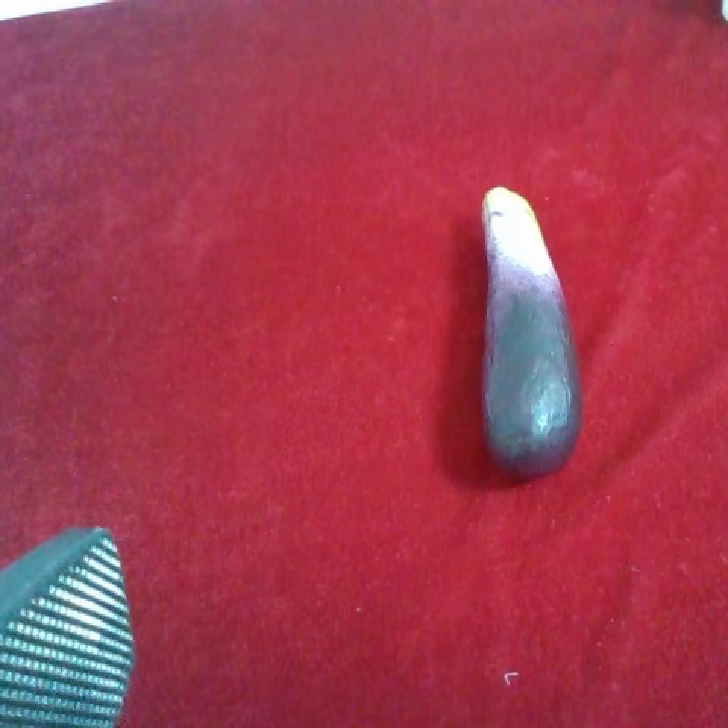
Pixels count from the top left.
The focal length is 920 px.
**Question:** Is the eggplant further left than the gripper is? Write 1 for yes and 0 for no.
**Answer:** 0

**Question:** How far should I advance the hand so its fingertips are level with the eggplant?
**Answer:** roughly 0.26 m

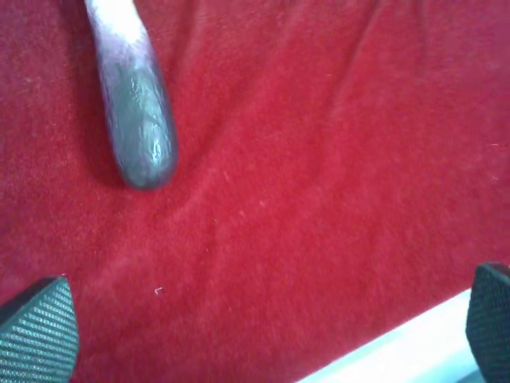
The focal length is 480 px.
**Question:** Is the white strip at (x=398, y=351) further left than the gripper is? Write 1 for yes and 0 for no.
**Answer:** 0

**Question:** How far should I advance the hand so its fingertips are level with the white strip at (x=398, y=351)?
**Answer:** roughly 0.20 m

